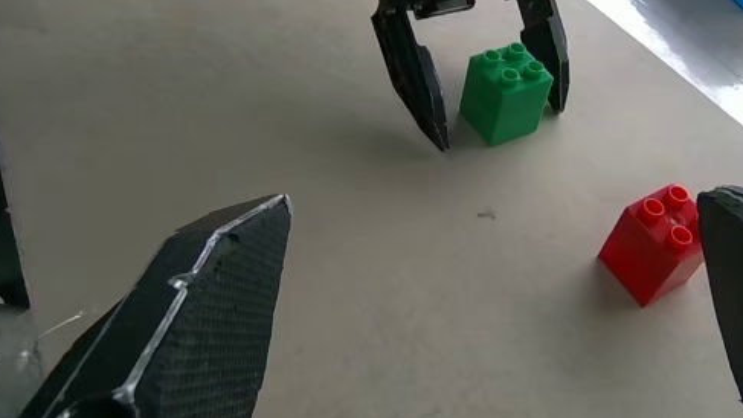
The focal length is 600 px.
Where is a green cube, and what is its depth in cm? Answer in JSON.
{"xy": [508, 84], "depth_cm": 28.4}
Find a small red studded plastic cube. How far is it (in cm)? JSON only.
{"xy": [652, 250], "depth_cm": 23.9}
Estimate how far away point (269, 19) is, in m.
0.347
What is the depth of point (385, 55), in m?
0.293
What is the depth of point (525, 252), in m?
0.266
